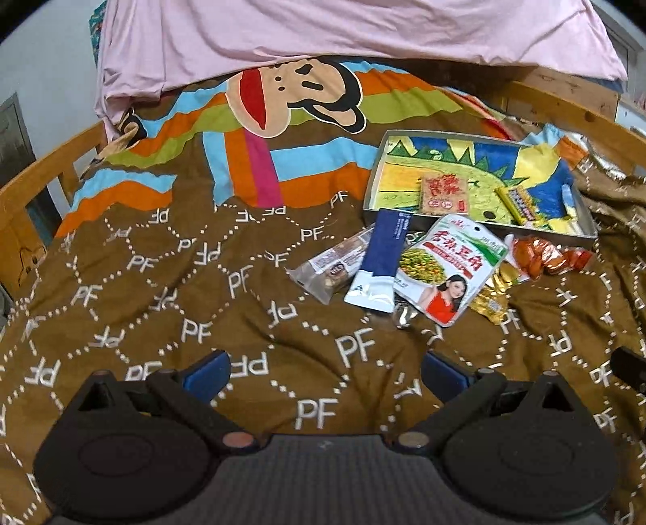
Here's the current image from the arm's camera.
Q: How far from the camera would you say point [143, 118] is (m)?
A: 0.570 m.
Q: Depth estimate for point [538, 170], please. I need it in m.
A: 0.431 m.
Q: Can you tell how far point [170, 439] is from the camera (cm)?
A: 5.4 cm.
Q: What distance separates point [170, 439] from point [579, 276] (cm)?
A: 42.6 cm.
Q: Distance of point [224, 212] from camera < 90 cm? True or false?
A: True.
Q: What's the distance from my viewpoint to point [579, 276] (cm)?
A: 28.1 cm.
